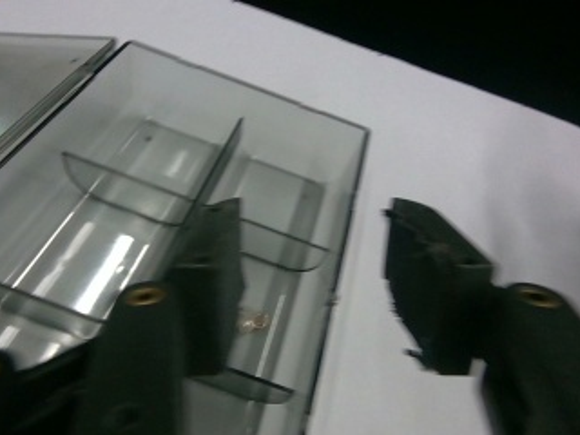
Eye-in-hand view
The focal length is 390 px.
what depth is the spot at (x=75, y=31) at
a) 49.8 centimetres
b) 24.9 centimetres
b
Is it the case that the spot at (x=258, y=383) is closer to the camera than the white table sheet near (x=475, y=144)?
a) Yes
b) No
a
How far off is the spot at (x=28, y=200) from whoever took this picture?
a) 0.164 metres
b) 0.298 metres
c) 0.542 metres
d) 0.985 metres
a
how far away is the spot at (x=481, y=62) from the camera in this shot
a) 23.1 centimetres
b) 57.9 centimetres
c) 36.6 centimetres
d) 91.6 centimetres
c
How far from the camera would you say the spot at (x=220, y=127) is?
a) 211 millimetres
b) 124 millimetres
a
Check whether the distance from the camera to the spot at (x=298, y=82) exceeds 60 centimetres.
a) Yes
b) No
b
